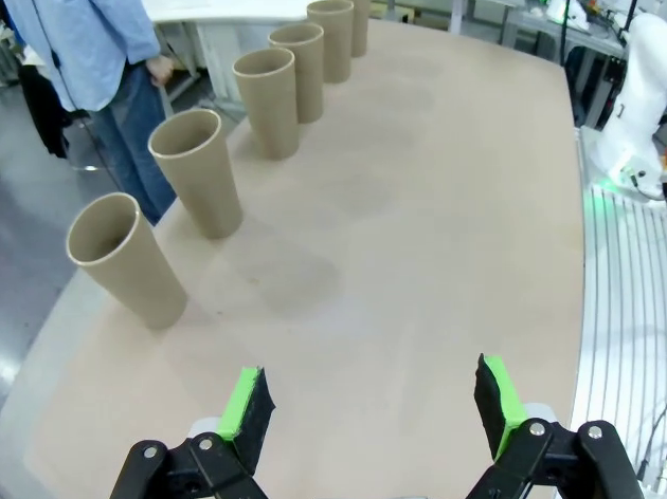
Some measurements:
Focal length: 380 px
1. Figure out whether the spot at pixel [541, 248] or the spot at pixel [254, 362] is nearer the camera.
Going with the spot at pixel [254, 362].
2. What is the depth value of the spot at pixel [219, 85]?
2374 mm from the camera.
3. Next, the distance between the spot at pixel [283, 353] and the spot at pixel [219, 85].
That's roughly 2423 mm.
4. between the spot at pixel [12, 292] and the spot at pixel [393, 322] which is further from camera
The spot at pixel [12, 292].
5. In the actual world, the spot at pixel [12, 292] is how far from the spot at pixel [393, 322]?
Close to 2122 mm.
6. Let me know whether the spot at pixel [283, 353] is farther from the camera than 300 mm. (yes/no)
Yes
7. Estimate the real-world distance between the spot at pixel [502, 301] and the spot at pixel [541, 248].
I get 113 mm.
